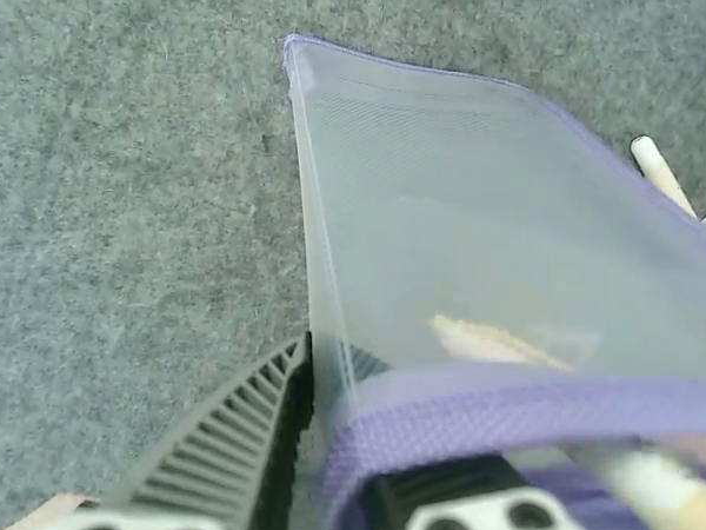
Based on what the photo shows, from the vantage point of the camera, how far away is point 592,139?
286 mm

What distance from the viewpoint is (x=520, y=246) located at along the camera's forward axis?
0.795ft

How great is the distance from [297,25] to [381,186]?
0.09m

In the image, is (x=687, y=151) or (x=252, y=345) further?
(x=687, y=151)

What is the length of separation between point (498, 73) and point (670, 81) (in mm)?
108

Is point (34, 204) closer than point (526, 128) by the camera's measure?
Yes

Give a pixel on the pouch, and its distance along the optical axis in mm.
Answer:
[453,227], 238 mm

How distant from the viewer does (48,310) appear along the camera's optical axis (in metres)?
0.24

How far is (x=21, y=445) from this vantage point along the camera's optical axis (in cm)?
23.8

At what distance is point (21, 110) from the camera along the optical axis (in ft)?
0.76

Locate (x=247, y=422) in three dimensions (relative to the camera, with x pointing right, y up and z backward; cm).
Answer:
(-2.0, -2.9, -10.0)

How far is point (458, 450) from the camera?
0.09 meters

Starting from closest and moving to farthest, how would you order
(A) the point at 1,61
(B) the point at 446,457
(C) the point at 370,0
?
(B) the point at 446,457
(A) the point at 1,61
(C) the point at 370,0

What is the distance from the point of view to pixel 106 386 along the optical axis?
0.24 meters

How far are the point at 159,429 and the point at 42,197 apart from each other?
0.384ft

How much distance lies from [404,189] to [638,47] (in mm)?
171

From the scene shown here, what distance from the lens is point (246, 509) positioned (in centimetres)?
8.0

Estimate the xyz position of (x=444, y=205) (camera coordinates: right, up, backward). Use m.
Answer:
(0.042, 0.027, -0.242)
